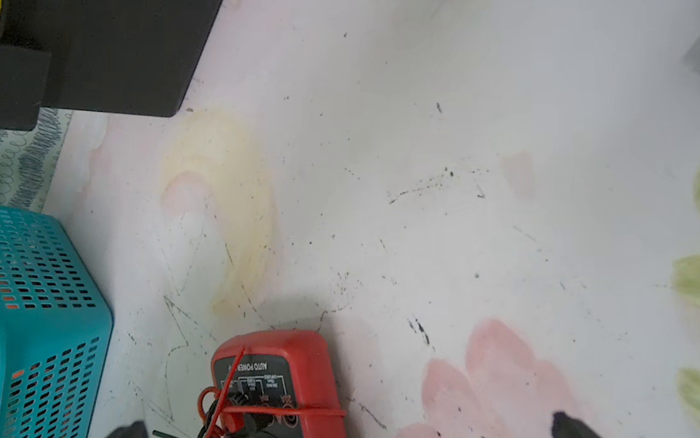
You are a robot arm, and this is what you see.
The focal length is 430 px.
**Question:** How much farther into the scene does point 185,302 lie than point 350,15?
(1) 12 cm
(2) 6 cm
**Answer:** (1) 12 cm

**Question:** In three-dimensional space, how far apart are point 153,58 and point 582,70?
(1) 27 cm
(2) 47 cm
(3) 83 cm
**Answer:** (1) 27 cm

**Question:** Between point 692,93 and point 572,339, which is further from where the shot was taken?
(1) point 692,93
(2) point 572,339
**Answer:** (2) point 572,339

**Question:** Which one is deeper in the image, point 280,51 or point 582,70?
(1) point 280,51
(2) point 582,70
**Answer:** (1) point 280,51

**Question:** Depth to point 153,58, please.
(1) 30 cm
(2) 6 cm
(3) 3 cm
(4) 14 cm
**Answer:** (1) 30 cm

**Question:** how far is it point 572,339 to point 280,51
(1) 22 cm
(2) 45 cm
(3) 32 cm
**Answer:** (1) 22 cm

